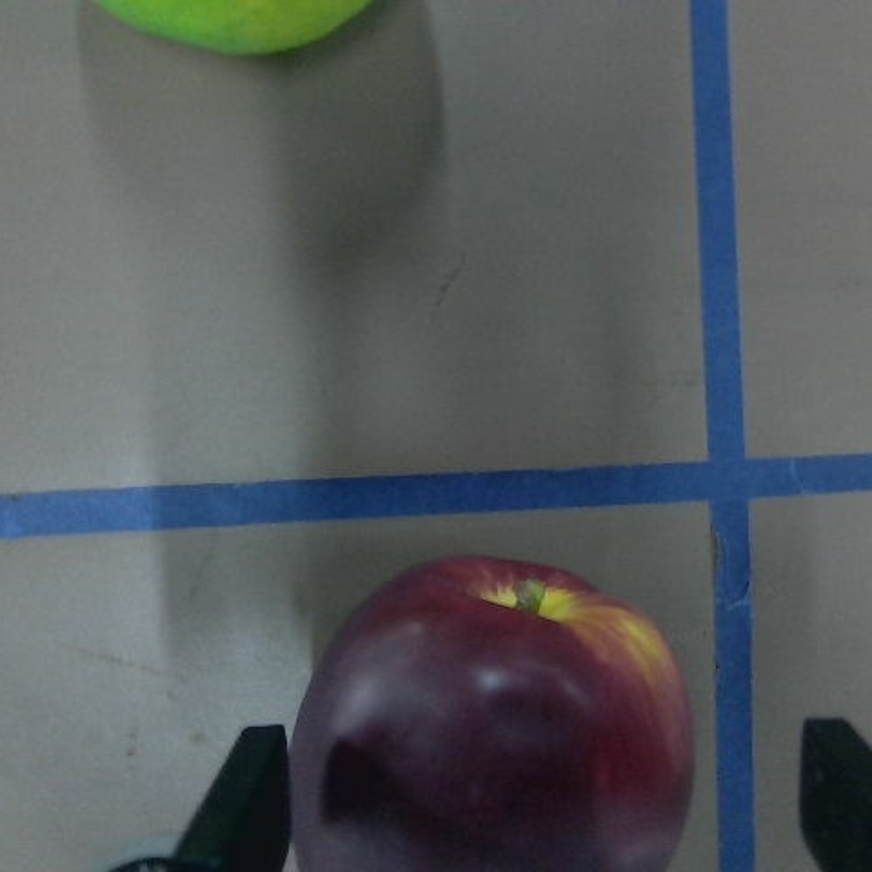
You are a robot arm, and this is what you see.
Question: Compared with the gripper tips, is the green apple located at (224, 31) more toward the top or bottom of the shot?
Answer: The green apple located at (224, 31) is closer to the top edge than the gripper tips.

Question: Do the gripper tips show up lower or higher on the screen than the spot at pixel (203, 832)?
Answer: In the photo, the gripper tips appear higher than the spot at pixel (203, 832).

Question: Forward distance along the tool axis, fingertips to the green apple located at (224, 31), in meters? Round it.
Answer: The green apple located at (224, 31): 0.01 m.

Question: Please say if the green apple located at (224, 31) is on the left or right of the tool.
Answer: Looks like left.

